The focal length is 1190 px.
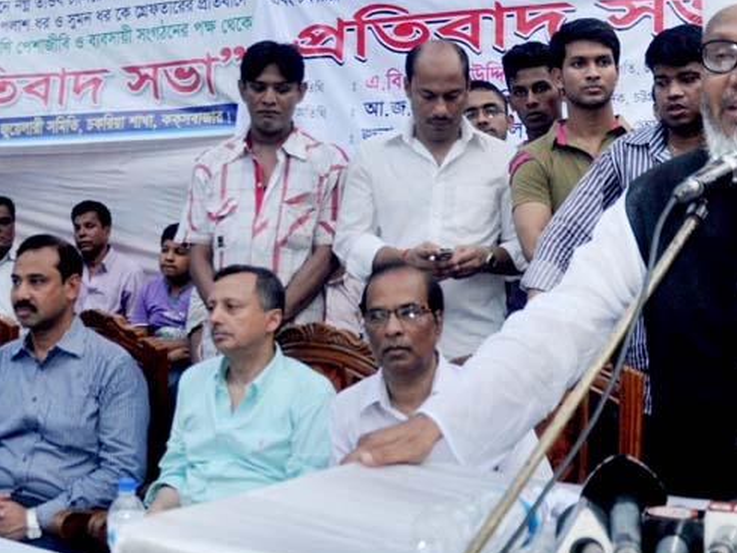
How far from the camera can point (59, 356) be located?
12.9 feet

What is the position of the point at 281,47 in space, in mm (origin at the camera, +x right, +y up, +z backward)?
(-319, 836, -4323)

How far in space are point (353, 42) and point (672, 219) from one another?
3989 mm

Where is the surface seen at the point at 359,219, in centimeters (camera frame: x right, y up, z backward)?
(-3, 20, -408)

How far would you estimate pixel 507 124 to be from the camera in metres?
5.25

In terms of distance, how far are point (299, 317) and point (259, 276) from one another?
63 cm

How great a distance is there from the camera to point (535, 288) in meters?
3.41

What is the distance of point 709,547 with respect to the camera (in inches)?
44.1

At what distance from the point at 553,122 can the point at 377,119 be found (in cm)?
159

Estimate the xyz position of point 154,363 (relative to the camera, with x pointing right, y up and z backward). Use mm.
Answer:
(-732, -299, -4056)

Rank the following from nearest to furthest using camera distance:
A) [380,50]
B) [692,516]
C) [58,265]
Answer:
[692,516], [58,265], [380,50]

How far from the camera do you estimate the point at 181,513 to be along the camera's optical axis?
4.36 feet

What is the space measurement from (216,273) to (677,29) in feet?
5.54

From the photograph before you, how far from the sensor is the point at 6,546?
102 inches

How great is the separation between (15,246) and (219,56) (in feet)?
5.80

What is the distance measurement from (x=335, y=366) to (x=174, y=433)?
54 cm

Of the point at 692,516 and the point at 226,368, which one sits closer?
the point at 692,516

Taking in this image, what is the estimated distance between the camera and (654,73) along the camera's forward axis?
3542 millimetres

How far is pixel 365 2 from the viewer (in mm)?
5930

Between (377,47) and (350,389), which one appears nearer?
(350,389)

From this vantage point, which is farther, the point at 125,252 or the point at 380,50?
the point at 125,252

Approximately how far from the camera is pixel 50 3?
23.1 ft

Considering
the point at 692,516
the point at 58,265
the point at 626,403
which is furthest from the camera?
the point at 58,265
